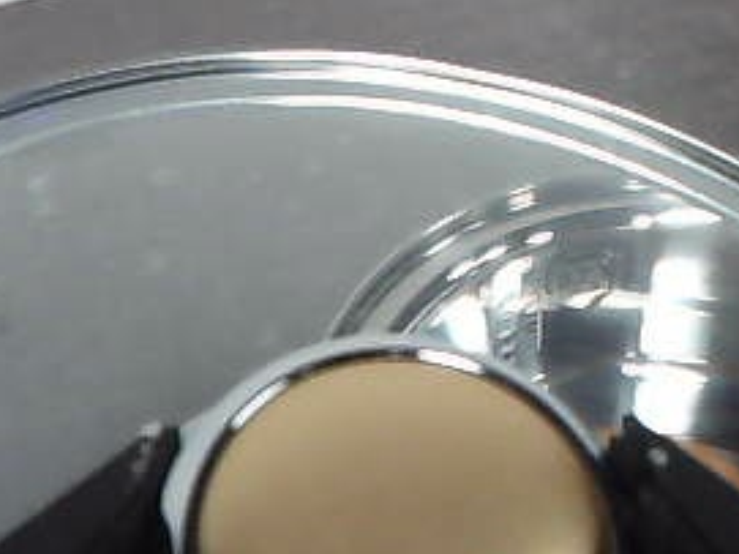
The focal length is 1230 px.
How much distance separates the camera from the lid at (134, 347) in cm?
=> ~17.3 centimeters
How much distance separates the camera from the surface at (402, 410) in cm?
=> ~11.4 centimeters
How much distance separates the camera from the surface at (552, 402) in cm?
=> ~11.7 centimeters
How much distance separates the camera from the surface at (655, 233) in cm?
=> ~18.8 centimeters
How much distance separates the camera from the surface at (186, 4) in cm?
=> ~78.4 centimeters
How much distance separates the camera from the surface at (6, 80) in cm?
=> ~75.5 centimeters
